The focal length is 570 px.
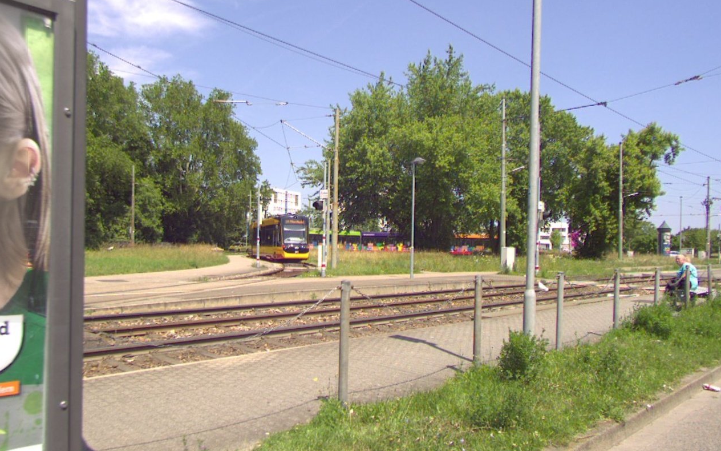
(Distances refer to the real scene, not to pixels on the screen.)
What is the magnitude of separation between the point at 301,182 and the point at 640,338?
2342 inches

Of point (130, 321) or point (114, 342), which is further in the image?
point (130, 321)

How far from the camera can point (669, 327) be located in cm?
844

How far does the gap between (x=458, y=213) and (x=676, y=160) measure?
71.7 feet

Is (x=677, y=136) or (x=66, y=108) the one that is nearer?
(x=66, y=108)

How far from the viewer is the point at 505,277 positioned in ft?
79.2

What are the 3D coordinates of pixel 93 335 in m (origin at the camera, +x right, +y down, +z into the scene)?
(-3.78, 1.51, 7.57)

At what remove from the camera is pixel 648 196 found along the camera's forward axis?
55.9 meters

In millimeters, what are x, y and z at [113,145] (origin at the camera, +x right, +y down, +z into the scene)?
(-31484, -9826, 69140)

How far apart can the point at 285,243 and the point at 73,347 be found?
32.3 meters

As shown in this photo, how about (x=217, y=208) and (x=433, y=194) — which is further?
(x=217, y=208)

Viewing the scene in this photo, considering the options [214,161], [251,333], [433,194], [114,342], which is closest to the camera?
[114,342]

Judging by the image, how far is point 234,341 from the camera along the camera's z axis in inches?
330

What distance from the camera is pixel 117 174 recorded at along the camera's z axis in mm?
64093

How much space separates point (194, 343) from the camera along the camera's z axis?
26.0ft

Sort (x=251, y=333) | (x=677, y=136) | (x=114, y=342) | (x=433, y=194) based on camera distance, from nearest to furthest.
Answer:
(x=114, y=342) → (x=251, y=333) → (x=433, y=194) → (x=677, y=136)

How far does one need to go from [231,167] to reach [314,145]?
2031 inches

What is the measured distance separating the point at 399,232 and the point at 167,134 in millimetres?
36606

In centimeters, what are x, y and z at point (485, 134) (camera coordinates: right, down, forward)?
(1339, -950, 6505)

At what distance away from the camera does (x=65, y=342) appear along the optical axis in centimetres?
723

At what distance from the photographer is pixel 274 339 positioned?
8.83 m

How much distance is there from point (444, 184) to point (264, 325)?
4635cm

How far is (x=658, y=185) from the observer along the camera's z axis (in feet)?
181
